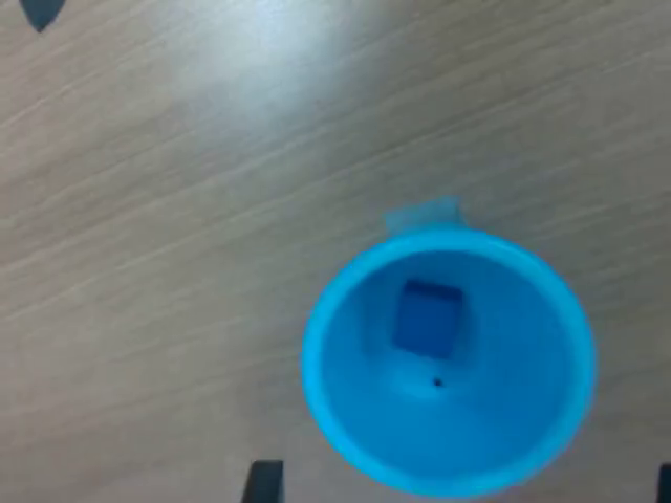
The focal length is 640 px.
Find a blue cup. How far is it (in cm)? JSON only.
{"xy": [448, 348], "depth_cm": 26.2}
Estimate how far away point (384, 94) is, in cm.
27.5
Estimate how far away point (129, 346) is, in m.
0.320
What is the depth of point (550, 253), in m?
0.281
